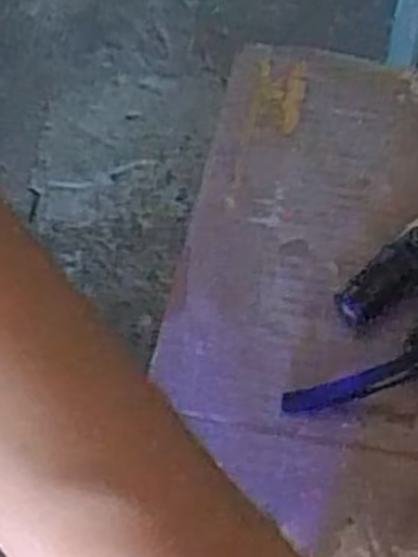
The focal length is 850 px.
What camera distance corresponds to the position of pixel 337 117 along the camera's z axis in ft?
1.405

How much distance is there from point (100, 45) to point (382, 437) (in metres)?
1.326

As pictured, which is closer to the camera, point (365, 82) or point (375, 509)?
point (375, 509)

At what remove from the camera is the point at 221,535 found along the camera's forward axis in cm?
19.4

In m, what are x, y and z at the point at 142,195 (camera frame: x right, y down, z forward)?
(-0.104, -0.129, 1.384)

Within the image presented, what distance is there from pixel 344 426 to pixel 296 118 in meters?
0.167

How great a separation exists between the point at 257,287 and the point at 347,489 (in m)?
0.101

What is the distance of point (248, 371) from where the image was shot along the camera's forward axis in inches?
14.08

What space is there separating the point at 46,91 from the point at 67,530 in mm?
1366

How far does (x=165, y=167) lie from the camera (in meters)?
1.412

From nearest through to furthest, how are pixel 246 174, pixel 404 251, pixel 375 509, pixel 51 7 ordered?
pixel 375 509 < pixel 404 251 < pixel 246 174 < pixel 51 7

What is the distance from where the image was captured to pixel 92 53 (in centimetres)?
155.0

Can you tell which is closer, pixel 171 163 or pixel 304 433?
pixel 304 433

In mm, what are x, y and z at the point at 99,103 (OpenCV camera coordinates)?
(-182, -290, 1489)

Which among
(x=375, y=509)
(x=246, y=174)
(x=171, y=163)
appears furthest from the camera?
(x=171, y=163)

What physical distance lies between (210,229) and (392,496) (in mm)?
150

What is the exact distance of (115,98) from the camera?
59.44 inches

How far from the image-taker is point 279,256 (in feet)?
1.286

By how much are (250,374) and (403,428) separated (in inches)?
2.66

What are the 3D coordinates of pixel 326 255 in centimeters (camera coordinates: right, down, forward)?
(5.4, -1.0, 38.7)

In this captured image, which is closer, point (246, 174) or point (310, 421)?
point (310, 421)

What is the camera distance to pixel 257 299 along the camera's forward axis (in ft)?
1.237

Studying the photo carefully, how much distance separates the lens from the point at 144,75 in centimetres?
152.7
